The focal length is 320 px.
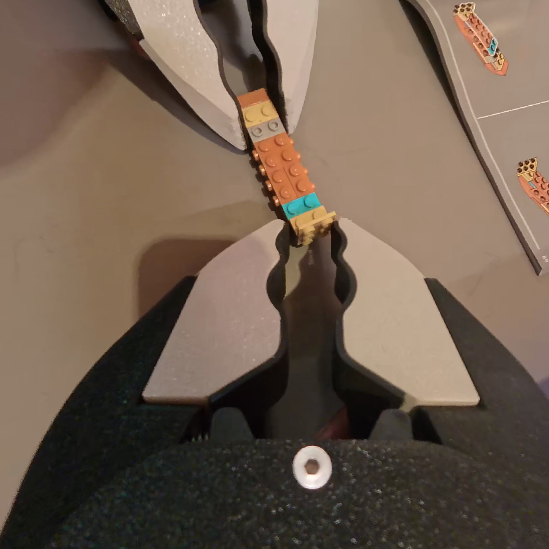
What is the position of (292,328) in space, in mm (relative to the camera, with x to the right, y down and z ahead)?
(10, 23, 146)

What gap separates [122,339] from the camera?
81 millimetres

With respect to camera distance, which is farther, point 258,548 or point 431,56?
point 431,56

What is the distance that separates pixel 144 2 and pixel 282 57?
0.051 metres

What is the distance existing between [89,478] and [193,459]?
18 mm

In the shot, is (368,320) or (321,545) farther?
(368,320)

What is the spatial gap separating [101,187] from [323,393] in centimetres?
13.4

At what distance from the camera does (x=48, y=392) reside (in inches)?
5.39

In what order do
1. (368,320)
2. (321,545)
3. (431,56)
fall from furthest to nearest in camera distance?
1. (431,56)
2. (368,320)
3. (321,545)

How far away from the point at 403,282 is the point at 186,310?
6.0cm

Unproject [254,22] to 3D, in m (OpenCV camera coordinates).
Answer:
(-0.008, -0.106, 0.127)

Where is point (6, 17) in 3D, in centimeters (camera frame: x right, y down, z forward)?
(-12.7, -12.5, 16.0)

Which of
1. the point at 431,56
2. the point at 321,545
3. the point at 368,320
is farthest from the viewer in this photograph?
the point at 431,56

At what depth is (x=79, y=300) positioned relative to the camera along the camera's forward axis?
0.143 meters

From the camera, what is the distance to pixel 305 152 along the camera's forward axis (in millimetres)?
159

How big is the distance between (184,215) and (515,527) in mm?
144

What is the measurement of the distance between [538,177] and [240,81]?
177 mm

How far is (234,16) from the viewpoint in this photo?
0.555 feet

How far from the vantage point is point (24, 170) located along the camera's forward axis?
149 mm

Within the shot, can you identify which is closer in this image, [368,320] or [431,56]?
[368,320]

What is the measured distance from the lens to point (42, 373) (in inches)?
5.42

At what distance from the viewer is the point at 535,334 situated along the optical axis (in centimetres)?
15.2

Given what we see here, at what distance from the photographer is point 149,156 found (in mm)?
154
